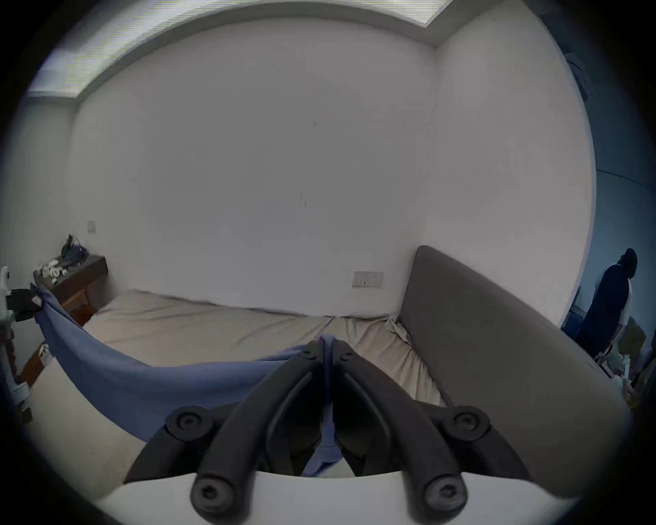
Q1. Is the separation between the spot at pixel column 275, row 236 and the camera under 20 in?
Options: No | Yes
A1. No

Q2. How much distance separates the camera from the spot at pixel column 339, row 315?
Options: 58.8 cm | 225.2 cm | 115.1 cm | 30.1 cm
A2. 115.1 cm

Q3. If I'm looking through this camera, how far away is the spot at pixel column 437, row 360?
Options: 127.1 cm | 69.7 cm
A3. 69.7 cm

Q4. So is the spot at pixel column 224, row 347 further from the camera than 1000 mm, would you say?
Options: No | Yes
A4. No

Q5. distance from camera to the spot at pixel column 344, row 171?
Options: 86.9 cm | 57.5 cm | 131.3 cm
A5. 86.9 cm

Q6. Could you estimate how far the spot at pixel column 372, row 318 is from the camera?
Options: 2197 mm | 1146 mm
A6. 1146 mm

